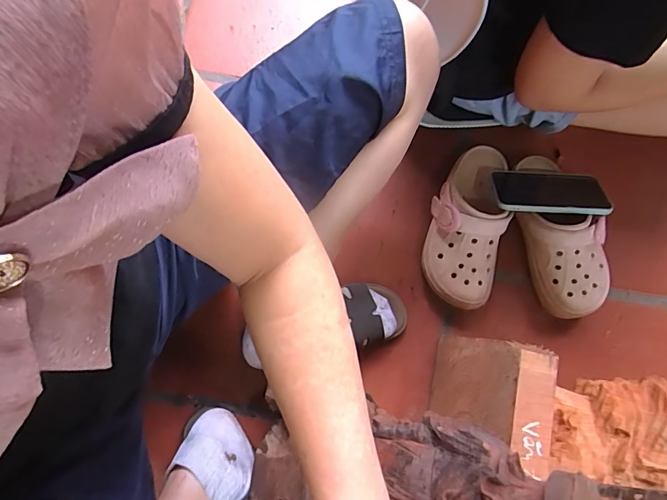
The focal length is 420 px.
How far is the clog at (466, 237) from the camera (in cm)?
60.3
